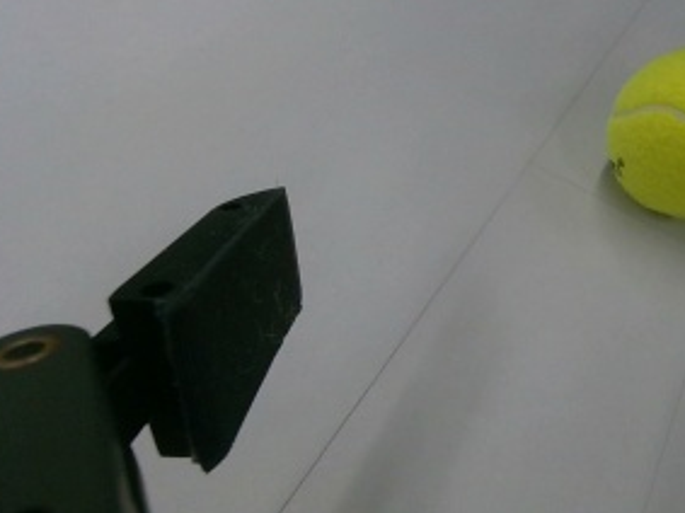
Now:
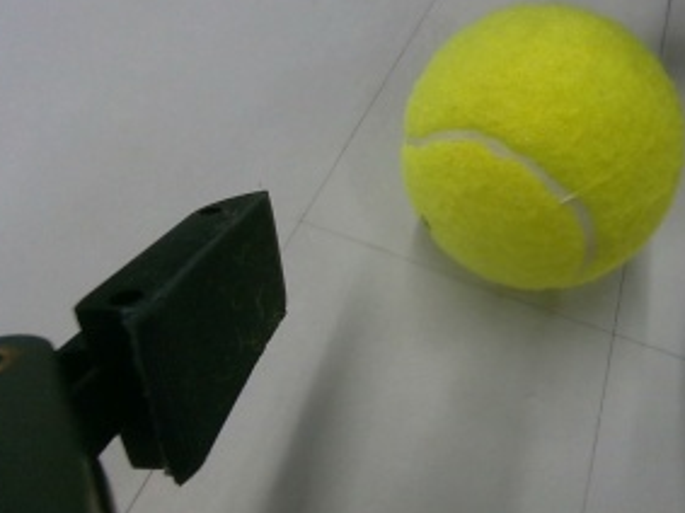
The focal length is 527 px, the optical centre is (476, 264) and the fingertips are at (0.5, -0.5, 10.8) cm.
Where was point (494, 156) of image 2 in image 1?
[677, 119]
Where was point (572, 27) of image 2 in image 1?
out of view
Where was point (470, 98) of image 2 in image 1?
[667, 89]
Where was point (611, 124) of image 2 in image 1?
out of view
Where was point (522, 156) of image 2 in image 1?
out of view
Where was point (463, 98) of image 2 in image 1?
[663, 89]
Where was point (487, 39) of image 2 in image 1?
[678, 61]
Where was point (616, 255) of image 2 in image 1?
out of view
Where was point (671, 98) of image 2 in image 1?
out of view
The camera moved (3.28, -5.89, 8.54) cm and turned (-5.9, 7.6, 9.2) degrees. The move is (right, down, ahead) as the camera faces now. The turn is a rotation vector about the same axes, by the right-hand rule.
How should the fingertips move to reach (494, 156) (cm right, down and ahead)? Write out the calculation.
Match in image 1: (677, 119)
Lens distortion: small
Corrected for the turn = (677, 119) rotated by (5.9, -7.6, -9.2) degrees = (577, 41)
Parallax in y = 41 - 156 = -115 px
Pixels from centre = 41 - 264 = -223 px
Depth = (focal length * move down - pixels from centre * move ahead) / parallax = (527 * (-5.89) - (-223) * 8.54) / (-115) = (-3104.03 - (-1904.42)) / (-115) = -1199.61 / (-115) = 10.4 cm
Right of the camera = (x - centre x) * depth / focal length = (494 - 476) * 10.4 / 527 = 0.4 cm
Down from the camera = (y - centre y) * depth / focal length = (156 - 264) * 10.4 / 527 = -2.1 cm
Offset = (right, down, depth) - fingertips = (0.4, -2.1, 10.4) - (0.5, -0.5, 10.8) = (-0.1, -1.6, -0.4) cm
Between the fingers? maybe
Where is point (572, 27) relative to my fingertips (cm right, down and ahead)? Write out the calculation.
Match in image 1: out of view, so can't triangulate
Depth ~ 10.7 cm
Right of the camera = (x - centre x) * depth / focal length = (572 - 476) * 10.7 / 527 = 1.9 cm
Down from the camera = (y - centre y) * depth / focal length = (27 - 264) * 10.7 / 527 = -4.8 cm
Offset = (right, down, depth) - fingertips = (1.9, -4.8, 10.7) - (0.5, -0.5, 10.8) = (1.4, -4.3, -0.1) cm
Between the fingers? no
